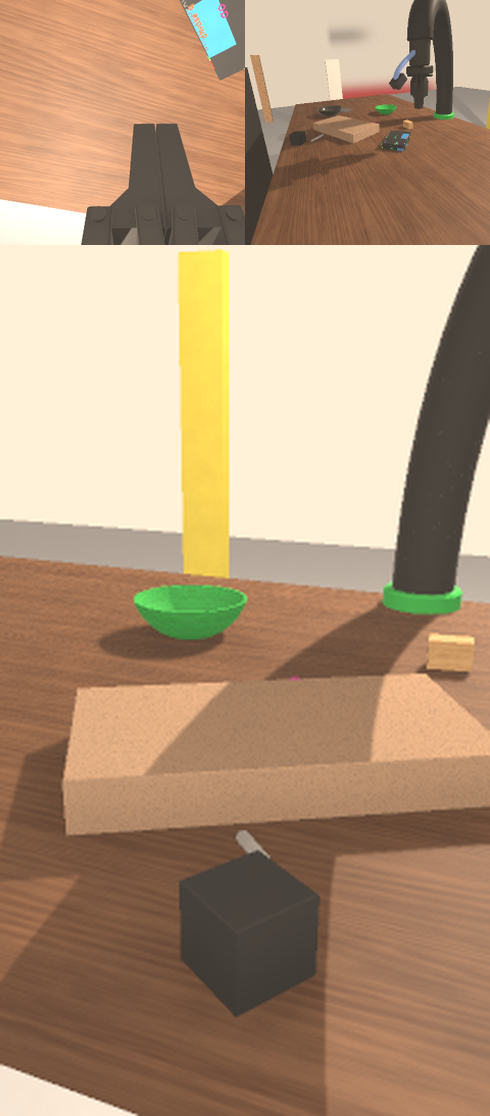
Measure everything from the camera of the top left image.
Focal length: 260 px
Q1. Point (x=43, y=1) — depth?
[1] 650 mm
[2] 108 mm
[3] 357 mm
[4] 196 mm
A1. 4

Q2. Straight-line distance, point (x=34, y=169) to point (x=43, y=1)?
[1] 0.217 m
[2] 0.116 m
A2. 1

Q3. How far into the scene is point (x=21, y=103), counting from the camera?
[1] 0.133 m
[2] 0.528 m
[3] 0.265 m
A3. 3

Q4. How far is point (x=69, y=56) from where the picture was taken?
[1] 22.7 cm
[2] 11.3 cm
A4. 1

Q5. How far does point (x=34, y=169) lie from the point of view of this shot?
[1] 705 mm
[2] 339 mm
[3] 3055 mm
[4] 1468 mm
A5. 2

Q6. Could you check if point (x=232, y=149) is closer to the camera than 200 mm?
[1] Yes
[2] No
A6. 2

